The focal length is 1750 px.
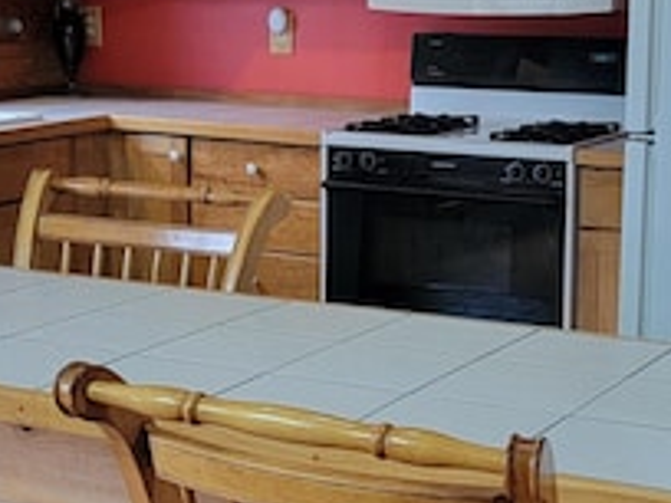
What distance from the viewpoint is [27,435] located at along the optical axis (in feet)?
6.47

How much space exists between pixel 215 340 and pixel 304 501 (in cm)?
77

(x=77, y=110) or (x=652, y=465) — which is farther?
(x=77, y=110)

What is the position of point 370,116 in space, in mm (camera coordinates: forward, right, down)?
(4936, 95, -379)

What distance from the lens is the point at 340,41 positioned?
5155 millimetres

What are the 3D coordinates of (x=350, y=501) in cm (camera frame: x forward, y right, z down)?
(131, 1, 19)

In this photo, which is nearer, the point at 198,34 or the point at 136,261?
the point at 136,261

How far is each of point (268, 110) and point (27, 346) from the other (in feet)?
10.3

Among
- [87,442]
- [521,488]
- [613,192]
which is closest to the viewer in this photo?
[521,488]

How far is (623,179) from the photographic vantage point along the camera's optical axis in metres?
3.87

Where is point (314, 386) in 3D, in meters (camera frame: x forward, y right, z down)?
(1.86, -0.02, 0.14)

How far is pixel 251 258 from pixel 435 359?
624mm

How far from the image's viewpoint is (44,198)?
2765 mm

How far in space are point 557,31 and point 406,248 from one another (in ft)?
2.83

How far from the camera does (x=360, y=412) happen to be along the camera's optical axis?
1744 millimetres

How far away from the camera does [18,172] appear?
4.47 m

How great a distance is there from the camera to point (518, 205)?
4.16m

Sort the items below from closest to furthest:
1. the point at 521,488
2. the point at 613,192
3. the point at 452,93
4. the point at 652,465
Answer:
the point at 521,488 < the point at 652,465 < the point at 613,192 < the point at 452,93

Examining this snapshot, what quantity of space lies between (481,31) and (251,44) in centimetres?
77

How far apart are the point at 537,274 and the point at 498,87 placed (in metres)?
0.81

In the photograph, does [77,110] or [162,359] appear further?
[77,110]

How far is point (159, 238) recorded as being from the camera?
2.64 meters

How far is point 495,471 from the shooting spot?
1266mm
